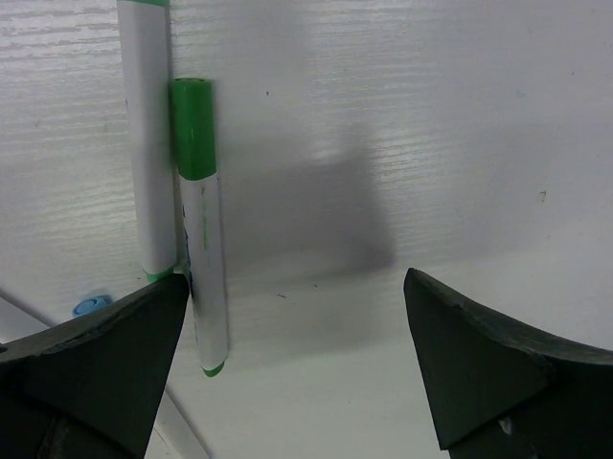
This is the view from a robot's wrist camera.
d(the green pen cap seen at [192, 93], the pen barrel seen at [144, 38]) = 20mm.
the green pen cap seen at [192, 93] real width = 13mm.
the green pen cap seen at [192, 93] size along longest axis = 32mm.
